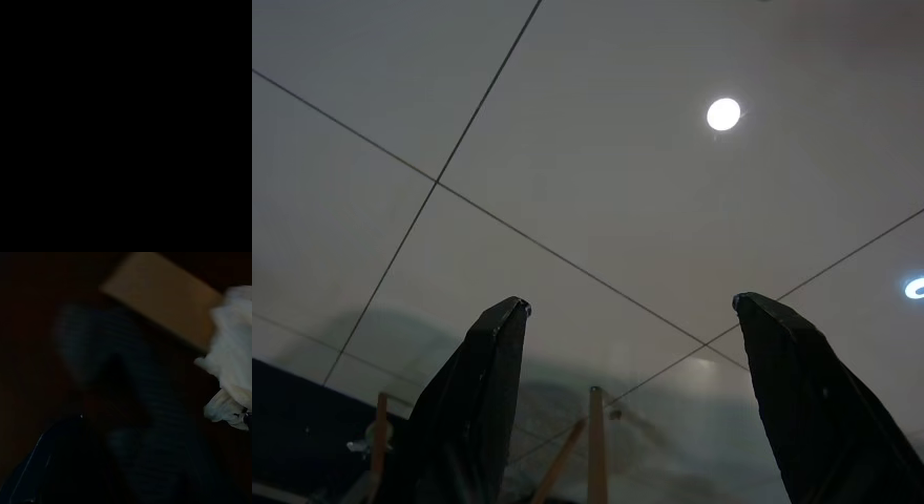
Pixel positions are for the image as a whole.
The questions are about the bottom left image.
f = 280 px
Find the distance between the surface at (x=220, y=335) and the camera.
About 5.4 inches.
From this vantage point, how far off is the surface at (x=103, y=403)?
About 4.9 inches.
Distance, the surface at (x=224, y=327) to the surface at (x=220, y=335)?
About 0.2 inches.
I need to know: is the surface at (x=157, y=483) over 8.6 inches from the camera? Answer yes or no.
No.
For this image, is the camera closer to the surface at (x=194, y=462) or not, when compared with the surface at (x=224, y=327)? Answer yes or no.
Yes.
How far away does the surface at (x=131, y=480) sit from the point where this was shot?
About 4.2 inches.
